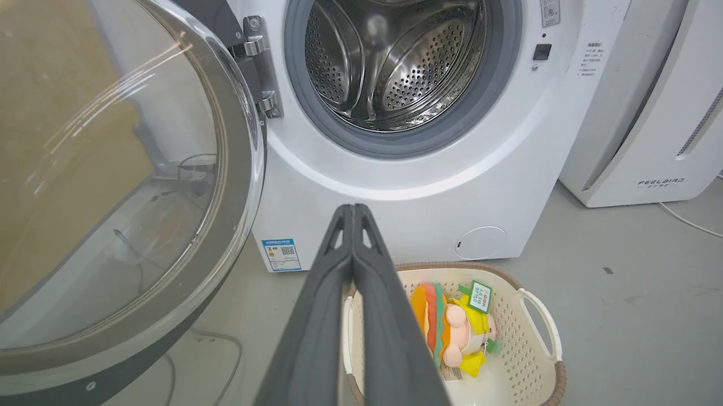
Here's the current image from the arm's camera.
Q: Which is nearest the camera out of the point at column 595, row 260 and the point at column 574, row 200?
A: The point at column 595, row 260
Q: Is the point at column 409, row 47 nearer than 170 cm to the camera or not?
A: Yep
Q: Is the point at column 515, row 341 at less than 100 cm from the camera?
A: Yep
